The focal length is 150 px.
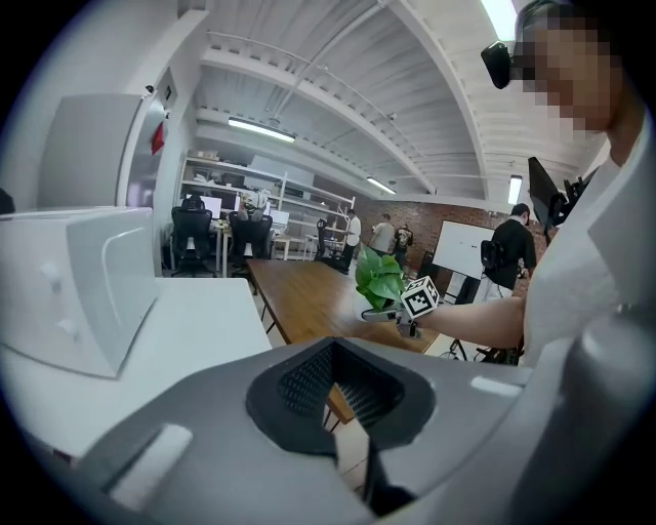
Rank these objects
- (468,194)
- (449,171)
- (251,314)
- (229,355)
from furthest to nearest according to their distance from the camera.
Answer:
(468,194)
(449,171)
(251,314)
(229,355)

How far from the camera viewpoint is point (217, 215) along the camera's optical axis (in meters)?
2.218

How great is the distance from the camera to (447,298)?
318.9 centimetres

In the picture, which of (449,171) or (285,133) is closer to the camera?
(285,133)

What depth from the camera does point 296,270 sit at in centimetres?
96.9

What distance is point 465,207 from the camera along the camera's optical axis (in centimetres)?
310.8

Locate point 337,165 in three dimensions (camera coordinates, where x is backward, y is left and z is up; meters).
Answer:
(-3.674, -0.168, 2.517)

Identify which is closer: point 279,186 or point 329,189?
point 279,186

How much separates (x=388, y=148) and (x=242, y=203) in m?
2.607

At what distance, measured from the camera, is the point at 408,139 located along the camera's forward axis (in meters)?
2.154

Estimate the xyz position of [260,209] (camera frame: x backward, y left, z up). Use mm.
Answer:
(-1575, 771, 576)

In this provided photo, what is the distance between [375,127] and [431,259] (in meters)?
3.196

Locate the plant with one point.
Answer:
(379, 279)

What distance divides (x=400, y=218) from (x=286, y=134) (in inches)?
152.02

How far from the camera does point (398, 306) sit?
1.238 ft

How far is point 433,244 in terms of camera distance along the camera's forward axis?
383.8cm

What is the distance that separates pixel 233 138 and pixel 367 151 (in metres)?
2.924

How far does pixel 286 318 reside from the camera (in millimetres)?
470
